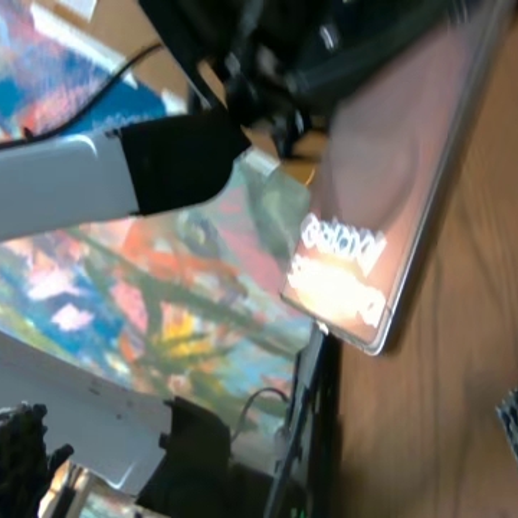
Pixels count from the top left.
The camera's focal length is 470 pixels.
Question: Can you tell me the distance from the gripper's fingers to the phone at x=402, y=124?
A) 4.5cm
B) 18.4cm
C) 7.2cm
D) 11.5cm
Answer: D

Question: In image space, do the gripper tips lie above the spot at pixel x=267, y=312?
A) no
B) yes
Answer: A

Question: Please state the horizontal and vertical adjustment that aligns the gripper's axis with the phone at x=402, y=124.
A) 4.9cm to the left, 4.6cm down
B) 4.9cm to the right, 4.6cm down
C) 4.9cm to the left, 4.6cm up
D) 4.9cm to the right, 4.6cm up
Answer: D

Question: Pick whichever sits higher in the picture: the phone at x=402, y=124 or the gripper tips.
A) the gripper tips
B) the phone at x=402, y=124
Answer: B

